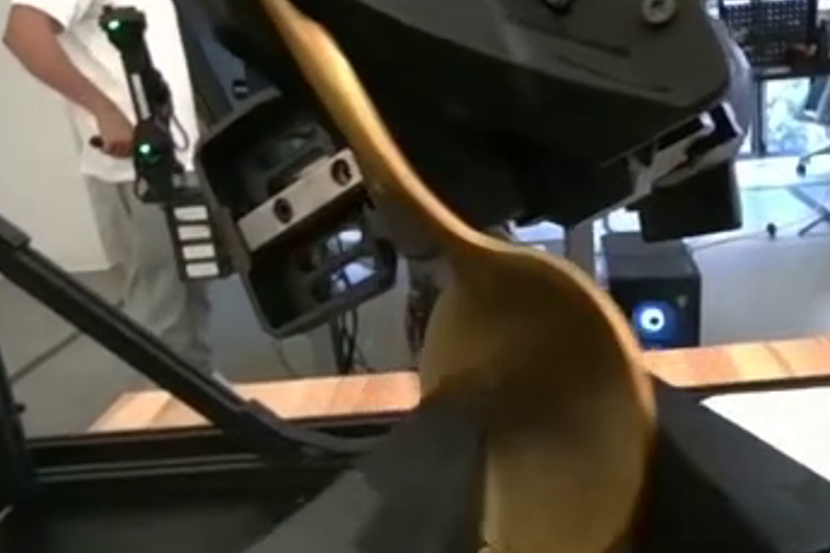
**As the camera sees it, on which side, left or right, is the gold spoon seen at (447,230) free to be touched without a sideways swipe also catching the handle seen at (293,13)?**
right

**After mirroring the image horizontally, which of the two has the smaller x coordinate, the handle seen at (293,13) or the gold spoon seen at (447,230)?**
the gold spoon

